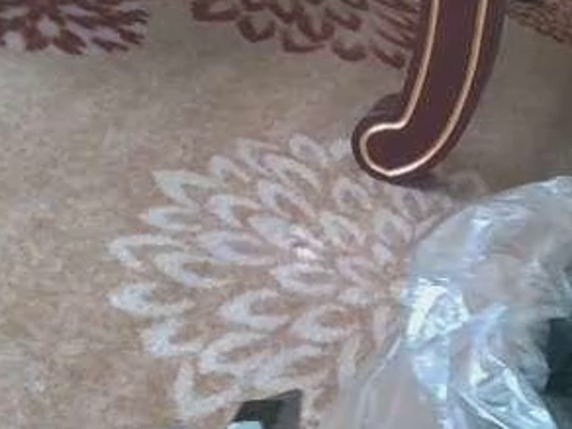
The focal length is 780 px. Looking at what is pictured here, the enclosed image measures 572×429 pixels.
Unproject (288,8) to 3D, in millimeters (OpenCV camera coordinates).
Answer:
(5, -259, 989)

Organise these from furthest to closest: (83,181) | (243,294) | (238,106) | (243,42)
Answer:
1. (243,42)
2. (238,106)
3. (83,181)
4. (243,294)

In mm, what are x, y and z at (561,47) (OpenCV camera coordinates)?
(418, -254, 1144)

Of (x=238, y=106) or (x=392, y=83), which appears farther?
(x=392, y=83)

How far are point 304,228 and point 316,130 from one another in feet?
0.522

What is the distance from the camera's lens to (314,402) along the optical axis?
511 millimetres

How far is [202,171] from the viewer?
2.218 feet

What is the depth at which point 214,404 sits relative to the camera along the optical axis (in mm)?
487

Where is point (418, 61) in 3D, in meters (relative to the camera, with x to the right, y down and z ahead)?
(0.116, -0.134, 0.673)

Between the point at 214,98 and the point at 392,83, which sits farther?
the point at 392,83

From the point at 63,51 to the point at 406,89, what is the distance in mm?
332

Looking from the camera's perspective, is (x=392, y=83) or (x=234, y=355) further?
(x=392, y=83)

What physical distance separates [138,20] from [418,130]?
34.7 centimetres

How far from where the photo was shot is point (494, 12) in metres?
0.631

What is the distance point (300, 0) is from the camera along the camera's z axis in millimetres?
1015

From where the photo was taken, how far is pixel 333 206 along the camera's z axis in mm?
683

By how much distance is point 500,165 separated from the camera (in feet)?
2.688

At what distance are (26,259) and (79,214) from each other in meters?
0.062

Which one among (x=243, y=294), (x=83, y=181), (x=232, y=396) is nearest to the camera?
(x=232, y=396)

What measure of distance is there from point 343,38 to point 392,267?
41.7 centimetres

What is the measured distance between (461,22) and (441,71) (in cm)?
4.7

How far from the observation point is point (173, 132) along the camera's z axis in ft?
2.331

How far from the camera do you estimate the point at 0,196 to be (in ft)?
1.941
